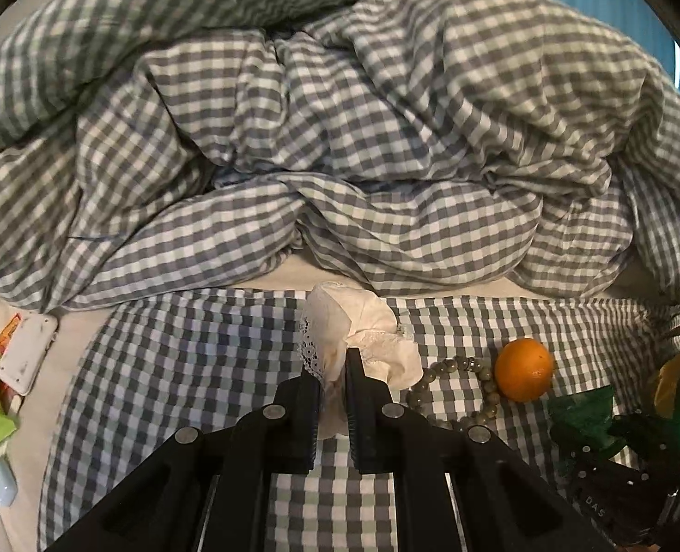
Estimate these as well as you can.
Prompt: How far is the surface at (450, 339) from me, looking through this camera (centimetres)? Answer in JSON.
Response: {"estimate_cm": 23.4}

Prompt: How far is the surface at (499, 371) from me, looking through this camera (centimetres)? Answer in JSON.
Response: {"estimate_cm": 20.1}

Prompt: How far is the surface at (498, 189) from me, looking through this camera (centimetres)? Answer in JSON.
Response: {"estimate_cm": 23.6}

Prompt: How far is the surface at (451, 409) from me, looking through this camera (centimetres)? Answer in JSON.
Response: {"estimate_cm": 19.4}

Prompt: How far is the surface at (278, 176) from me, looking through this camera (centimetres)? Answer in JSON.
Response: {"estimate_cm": 23.0}

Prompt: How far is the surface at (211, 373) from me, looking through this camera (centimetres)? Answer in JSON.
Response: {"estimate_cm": 20.3}

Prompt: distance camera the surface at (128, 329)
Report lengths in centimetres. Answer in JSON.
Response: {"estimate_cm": 20.8}

